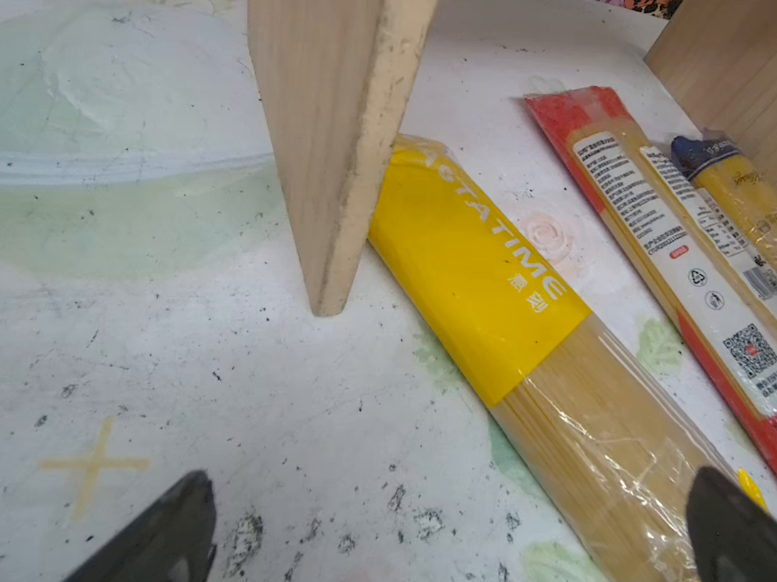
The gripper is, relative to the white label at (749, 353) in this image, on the left.
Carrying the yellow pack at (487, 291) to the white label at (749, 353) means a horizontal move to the right in the frame.
